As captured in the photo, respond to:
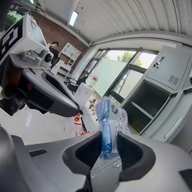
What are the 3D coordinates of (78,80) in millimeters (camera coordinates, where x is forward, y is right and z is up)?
(2461, -671, 564)

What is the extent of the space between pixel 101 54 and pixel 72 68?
85.19 inches

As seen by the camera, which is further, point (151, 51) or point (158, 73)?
point (151, 51)

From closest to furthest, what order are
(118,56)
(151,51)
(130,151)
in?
(130,151) → (151,51) → (118,56)

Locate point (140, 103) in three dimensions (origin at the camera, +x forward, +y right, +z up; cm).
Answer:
(69.1, 55.4, -9.6)

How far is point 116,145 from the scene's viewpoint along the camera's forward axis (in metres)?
0.087

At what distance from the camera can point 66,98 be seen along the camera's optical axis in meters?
0.102

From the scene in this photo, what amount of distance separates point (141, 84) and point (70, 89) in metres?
1.933

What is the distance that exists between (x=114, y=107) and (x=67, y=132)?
1062 mm

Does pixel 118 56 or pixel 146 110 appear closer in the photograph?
pixel 146 110

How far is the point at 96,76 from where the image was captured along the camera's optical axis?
151.9 centimetres

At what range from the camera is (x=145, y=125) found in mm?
593

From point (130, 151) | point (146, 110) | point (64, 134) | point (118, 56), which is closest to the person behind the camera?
point (130, 151)

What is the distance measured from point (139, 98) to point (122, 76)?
112.0 cm

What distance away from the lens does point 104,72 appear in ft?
7.318

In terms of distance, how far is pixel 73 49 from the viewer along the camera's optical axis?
3626 millimetres

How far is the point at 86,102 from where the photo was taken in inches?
67.55

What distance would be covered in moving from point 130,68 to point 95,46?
2906 mm

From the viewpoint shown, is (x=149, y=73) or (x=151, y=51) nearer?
(x=149, y=73)

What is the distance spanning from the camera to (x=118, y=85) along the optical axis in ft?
5.316

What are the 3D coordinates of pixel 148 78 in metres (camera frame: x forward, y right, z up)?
(0.406, 0.412, 0.147)

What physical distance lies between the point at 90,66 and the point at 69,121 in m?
3.016

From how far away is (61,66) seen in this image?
148.41 inches
